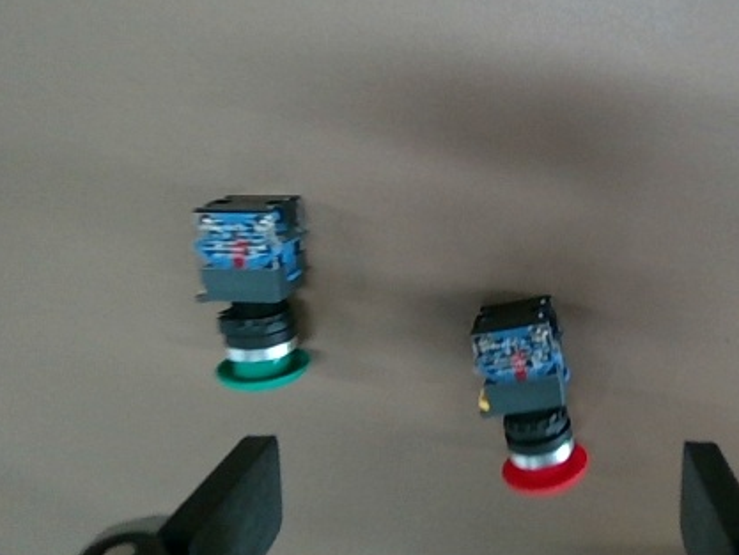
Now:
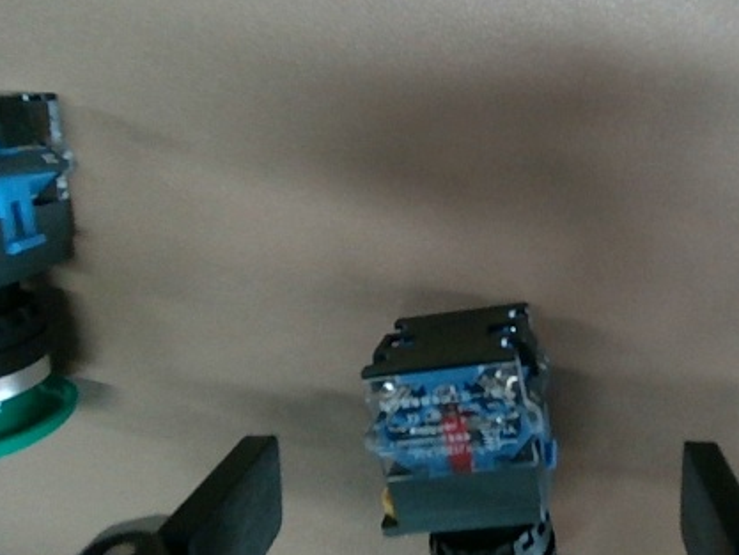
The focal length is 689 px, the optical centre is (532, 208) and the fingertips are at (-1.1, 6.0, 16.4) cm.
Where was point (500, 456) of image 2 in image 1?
[540, 372]
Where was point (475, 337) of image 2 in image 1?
[524, 314]
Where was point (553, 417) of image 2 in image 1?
[566, 353]
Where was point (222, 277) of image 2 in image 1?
[383, 289]
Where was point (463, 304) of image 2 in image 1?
[516, 297]
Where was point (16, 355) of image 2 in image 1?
[286, 333]
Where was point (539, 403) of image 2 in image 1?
[559, 345]
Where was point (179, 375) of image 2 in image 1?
[360, 342]
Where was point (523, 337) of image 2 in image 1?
[549, 313]
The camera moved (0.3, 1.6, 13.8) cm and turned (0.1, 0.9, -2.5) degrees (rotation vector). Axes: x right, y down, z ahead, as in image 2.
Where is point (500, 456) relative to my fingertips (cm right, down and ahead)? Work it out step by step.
In image 1: (540, 372)
Lens distortion: small
Without the rotation = (540, 372) rotated by (-0.1, -0.9, 2.5) degrees = (522, 373)
Parallax in y = 373 - 456 = -83 px
Pixels from centre = 373 - 208 = 165 px
Depth = (focal length * move down - pixels from centre * move ahead) / parallax = (689 * 1.6 - 165 * 13.8) / (-83) = (1102.4 - 2277) / (-83) = -1174.6 / (-83) = 14.2 cm
Right of the camera = (x - centre x) * depth / focal length = (500 - 532) * 14.2 / 689 = -0.7 cm
Down from the camera = (y - centre y) * depth / focal length = (456 - 208) * 14.2 / 689 = 5.1 cm
From the fingertips = (right, down, depth) - fingertips = (-0.7, 5.1, 14.2) - (-1.1, 6.0, 16.4) = (0.4, -0.9, -2.2) cm
Between the fingers? maybe
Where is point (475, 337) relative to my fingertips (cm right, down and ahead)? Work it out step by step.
In image 1: (524, 314)
Lens distortion: small
Without the rotation = (524, 314) rotated by (-0.1, -0.9, 2.5) degrees = (509, 315)
Parallax in x = 509 - 475 = 34 px
Pixels from centre = 509 - 532 = -23 px
Depth = (focal length * move right - pixels from centre * move ahead) / parallax = (689 * 0.3 - (-23) * 13.8) / 34 = (206.7 - (-317.4)) / 34 = 524.1 / 34 = 15.4 cm
Right of the camera = (x - centre x) * depth / focal length = (475 - 532) * 15.4 / 689 = -1.3 cm
Down from the camera = (y - centre y) * depth / focal length = (337 - 208) * 15.4 / 689 = 2.9 cm
From the fingertips = (right, down, depth) - fingertips = (-1.3, 2.9, 15.4) - (-1.1, 6.0, 16.4) = (-0.2, -3.1, -1.0) cm
Between the fingers? no
